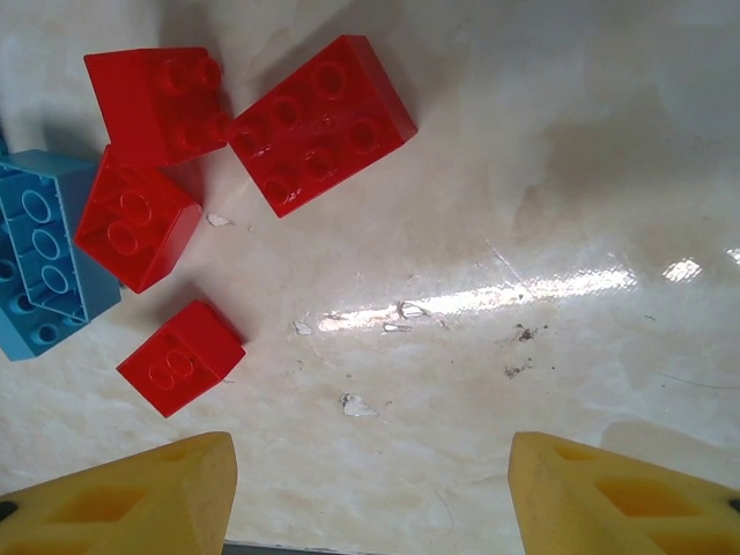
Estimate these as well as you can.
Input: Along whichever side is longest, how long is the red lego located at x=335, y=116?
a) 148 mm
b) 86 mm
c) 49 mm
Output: c
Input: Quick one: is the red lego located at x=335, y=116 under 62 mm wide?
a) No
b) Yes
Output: b
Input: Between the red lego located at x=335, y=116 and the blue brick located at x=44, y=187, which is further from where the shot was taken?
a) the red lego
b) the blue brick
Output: b
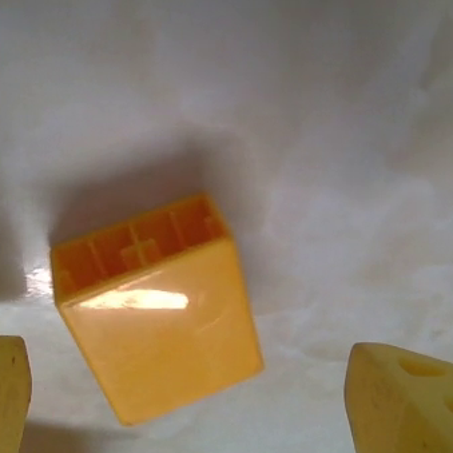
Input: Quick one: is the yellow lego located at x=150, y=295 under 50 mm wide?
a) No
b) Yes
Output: b
